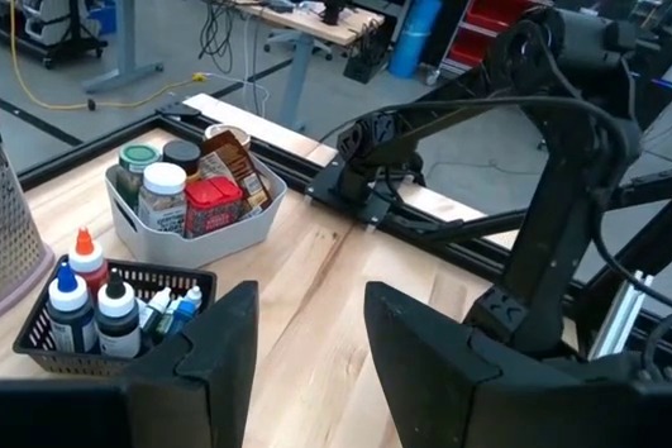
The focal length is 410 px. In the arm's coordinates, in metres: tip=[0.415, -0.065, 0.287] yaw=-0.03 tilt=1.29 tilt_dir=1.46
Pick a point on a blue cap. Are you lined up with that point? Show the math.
Blue cap: pixel (66, 277)
Going straight down, the gripper lands: below the picture
Gap right in the picture ≈ -0.135 m
Gap up in the picture ≈ 0.158 m
Picture right, in the arm's axes = (cos(yaw), sin(yaw)) = (cos(-0.03), sin(-0.03)) = (1.000, -0.030)
Picture up, in the arm's axes = (-sin(yaw), cos(yaw)) = (0.030, 1.000)
Move = gap right × picture right + gap up × picture up = -0.135 × (1.000, -0.030) + 0.158 × (0.030, 1.000) = (-0.130, 0.162) m
Goal = tip + move = (0.415, -0.065) + (-0.130, 0.162) = (0.285, 0.097) m
Length of the move = √((-0.130)² + 0.162²) = 0.208 m
Lined up (within 0.02 m)? 0.208 ≥ 0.02, so no
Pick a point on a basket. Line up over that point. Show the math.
Basket: pixel (148, 277)
Going straight down, the gripper lands: below the picture
Gap right in the picture ≈ -0.086 m
Gap up in the picture ≈ 0.237 m
Picture right, in the arm's axes = (cos(yaw), sin(yaw)) = (cos(-0.03), sin(-0.03)) = (1.000, -0.030)
Picture up, in the arm's axes = (-sin(yaw), cos(yaw)) = (0.030, 1.000)
Move = gap right × picture right + gap up × picture up = -0.086 × (1.000, -0.030) + 0.237 × (0.030, 1.000) = (-0.079, 0.240) m
Goal = tip + move = (0.415, -0.065) + (-0.079, 0.240) = (0.336, 0.175) m
Length of the move = √((-0.079)² + 0.240²) = 0.253 m
Lined up already (within 0.02 m)? 0.253 ≥ 0.02, so no
